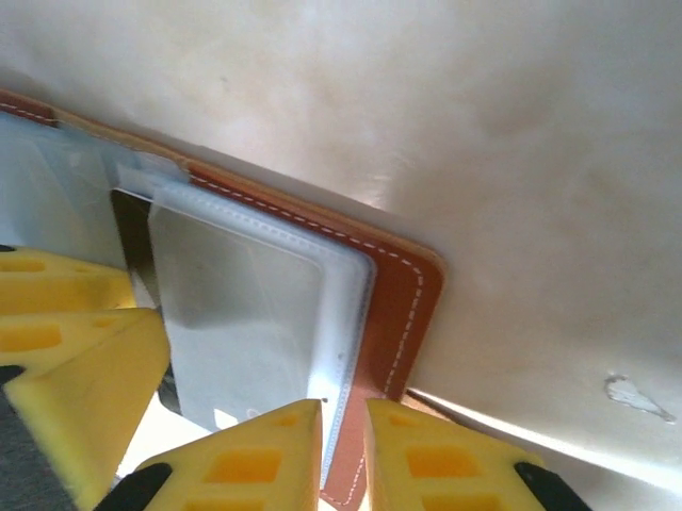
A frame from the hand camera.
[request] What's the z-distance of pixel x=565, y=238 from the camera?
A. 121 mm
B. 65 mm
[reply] B
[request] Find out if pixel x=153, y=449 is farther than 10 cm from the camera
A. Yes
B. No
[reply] A
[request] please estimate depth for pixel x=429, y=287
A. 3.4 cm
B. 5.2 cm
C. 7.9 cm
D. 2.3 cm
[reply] C
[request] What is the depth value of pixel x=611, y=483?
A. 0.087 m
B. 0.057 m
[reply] A
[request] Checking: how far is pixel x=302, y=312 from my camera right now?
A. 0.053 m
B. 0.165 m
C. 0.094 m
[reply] C
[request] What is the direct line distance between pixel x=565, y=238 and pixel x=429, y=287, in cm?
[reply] 2.4 cm
